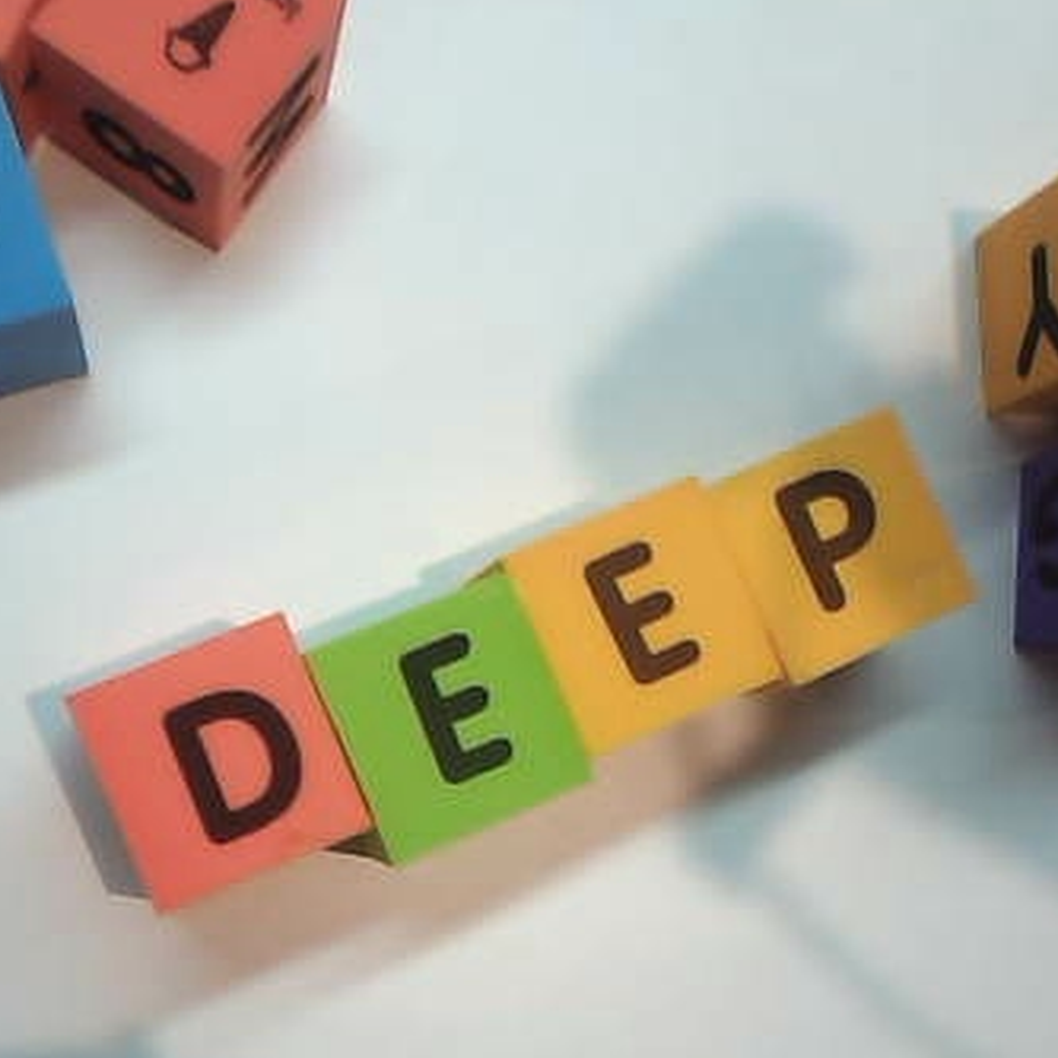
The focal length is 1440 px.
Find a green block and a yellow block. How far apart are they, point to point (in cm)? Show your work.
Green block: pixel (440, 694), depth ~ 31.4 cm
Yellow block: pixel (837, 529), depth ~ 33.2 cm
Gap across the image ~ 9.9 cm
Depth gap = 33.2 - 31.4 = 1.8 cm
Total distance = sqrt(gap across the image**2 + depth gap**2) = sqrt(9.9**2 + 1.8**2) = 10.1 cm
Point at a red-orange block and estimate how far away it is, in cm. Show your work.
Location: (214, 751)
Opposite edges: (111, 805), (329, 718)
Apparent size = sqrt((329 - 111)**2 + (805 - 718)**2) = 235 px
Real size ~ 4.9 cm
Depth = focal length * real size / apparent size = 1440 * 4.9 / 235 = 30.0 cm
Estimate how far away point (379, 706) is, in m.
0.312
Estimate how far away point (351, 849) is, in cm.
35.0
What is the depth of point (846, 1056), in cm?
37.3
